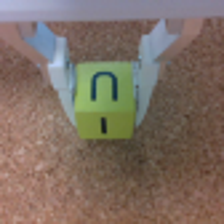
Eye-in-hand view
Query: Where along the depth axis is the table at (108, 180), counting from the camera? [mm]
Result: About 181 millimetres from the camera.
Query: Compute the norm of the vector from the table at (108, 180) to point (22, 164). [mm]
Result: roughly 58 millimetres
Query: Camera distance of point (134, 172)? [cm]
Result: Its depth is about 18.3 centimetres.
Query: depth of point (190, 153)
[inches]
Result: Depth: 7.4 inches.
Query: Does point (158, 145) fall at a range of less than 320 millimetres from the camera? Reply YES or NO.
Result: YES.
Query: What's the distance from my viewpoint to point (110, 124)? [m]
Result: About 0.166 metres.
